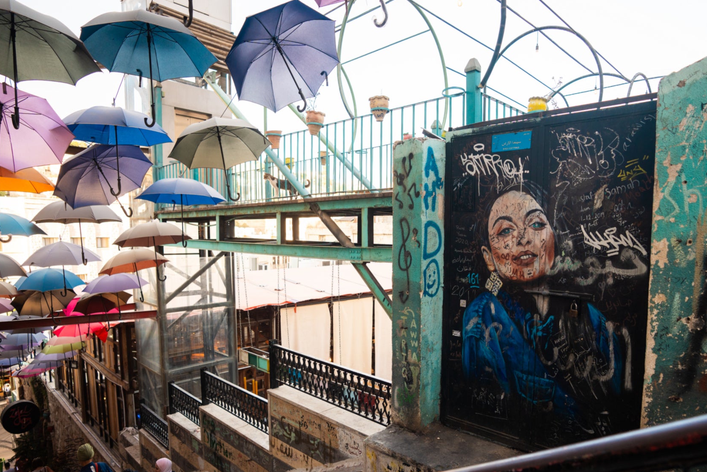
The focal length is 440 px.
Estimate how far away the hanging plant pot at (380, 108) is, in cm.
566.0
